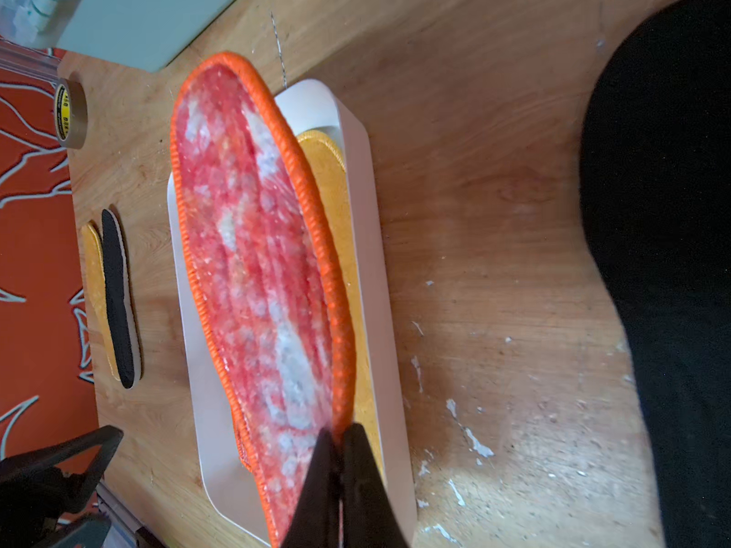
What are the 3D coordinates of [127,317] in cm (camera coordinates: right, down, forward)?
(-33.2, 5.6, 40.2)

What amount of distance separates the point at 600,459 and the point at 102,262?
1.954 ft

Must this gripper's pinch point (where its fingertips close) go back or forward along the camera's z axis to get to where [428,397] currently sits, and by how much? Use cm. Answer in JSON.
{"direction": "forward", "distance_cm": 9.1}

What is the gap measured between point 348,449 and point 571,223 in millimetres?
131

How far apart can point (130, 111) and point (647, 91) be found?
49.1cm

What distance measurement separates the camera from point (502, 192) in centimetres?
15.7

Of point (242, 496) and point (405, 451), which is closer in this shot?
point (405, 451)

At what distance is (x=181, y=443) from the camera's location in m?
0.363

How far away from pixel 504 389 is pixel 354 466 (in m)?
0.116

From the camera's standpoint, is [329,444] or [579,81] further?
[579,81]

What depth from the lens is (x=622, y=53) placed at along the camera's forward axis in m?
0.126

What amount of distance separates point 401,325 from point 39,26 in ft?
1.053

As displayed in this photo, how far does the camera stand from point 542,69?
0.471 feet

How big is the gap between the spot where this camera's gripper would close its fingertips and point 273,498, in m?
0.055

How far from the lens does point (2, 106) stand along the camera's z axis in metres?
0.490

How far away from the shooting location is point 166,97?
1.035ft

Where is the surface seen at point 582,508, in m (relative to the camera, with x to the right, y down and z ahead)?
(0.099, 0.101, 0.153)

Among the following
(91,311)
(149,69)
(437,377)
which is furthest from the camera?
(91,311)

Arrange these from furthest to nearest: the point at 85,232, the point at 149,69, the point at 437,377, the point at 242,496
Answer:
1. the point at 85,232
2. the point at 149,69
3. the point at 242,496
4. the point at 437,377

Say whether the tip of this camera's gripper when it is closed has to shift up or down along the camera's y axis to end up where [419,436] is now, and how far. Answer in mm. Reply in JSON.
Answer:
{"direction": "down", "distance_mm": 44}

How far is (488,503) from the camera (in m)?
0.175

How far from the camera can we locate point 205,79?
0.346ft

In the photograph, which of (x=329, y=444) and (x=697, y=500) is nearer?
(x=329, y=444)

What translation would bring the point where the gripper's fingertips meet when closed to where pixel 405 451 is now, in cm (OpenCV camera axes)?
(3.0, 5.0, 9.3)

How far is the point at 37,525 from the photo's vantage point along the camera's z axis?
193 mm

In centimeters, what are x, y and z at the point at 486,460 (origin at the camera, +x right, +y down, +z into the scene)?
(6.4, 9.3, 17.3)

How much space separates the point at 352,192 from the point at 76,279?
0.696 m
